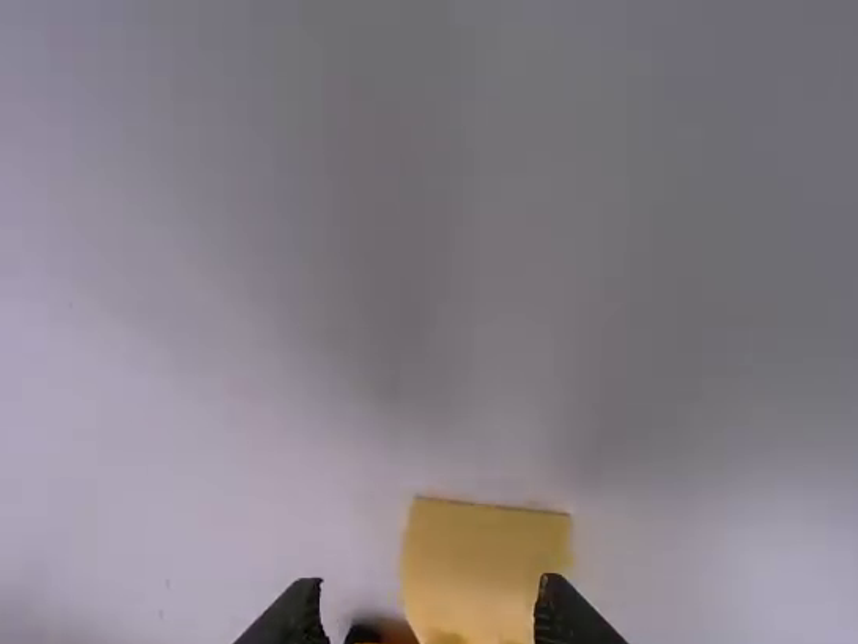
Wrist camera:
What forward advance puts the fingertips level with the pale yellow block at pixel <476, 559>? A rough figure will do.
The approach depth from the fingertips to the pale yellow block at pixel <476, 559> is about 2 centimeters.
